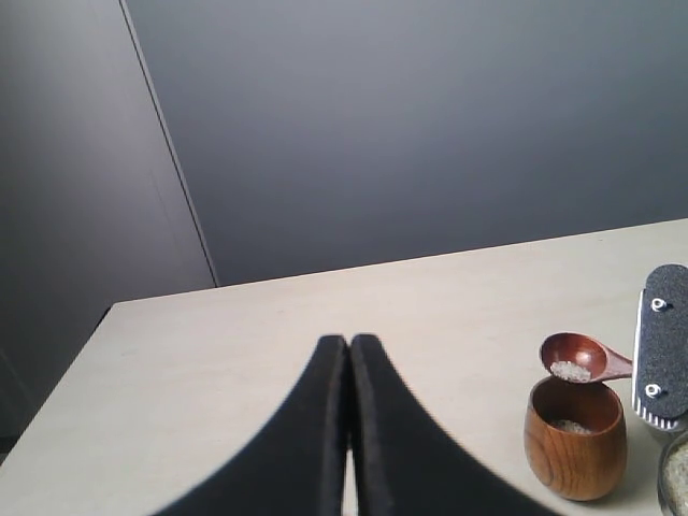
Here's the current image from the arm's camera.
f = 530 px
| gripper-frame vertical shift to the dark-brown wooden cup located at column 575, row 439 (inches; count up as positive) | -7.8 |
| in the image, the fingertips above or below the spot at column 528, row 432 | above |
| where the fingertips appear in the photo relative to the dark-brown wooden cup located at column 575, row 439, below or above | above |
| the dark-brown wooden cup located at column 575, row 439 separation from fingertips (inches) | 12.9 |
